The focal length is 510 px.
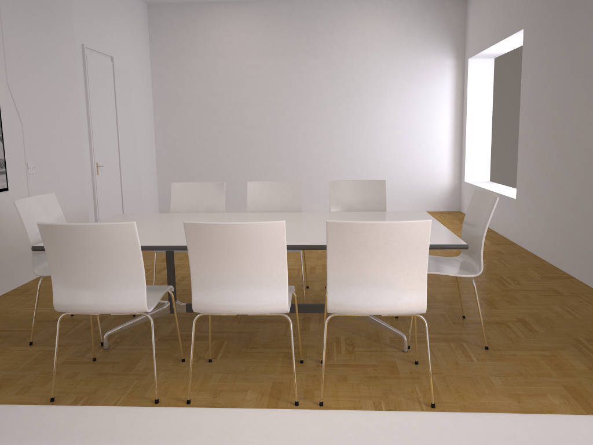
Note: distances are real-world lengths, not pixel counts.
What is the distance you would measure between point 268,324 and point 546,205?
10.8 feet

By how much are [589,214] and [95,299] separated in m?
3.95

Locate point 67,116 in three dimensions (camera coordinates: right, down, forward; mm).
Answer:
(-2476, -1026, 5551)

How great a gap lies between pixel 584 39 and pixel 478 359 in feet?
10.1

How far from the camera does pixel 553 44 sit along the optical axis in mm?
5027

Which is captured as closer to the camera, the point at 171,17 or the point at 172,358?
the point at 172,358

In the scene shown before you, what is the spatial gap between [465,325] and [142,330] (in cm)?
222

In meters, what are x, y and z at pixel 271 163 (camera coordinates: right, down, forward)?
(-0.42, -0.82, 8.75)

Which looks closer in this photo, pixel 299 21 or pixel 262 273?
pixel 262 273

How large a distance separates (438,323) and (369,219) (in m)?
0.86

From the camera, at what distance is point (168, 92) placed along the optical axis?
868 cm

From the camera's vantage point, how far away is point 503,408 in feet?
8.07

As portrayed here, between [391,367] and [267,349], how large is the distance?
772 millimetres

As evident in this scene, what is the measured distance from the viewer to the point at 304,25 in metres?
8.38

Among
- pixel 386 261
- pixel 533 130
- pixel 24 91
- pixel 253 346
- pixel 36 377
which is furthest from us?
pixel 533 130

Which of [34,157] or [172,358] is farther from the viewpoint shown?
[34,157]

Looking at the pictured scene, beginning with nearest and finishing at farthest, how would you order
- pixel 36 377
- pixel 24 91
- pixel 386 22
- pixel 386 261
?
pixel 386 261 < pixel 36 377 < pixel 24 91 < pixel 386 22

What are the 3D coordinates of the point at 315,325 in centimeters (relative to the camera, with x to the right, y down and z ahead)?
(13, 79, 358)

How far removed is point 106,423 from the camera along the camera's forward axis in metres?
0.82

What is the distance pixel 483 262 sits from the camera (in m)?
5.23

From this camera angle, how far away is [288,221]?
141 inches

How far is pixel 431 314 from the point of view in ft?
12.3

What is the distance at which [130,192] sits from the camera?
7.72 meters
